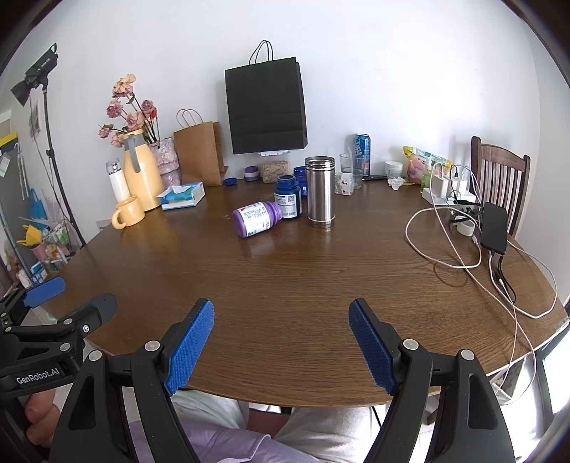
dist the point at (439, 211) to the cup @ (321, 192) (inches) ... 15
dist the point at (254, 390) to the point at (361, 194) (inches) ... 23
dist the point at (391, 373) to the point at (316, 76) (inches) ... 33
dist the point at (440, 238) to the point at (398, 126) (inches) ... 20
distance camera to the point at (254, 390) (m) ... 0.20
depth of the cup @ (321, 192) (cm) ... 44
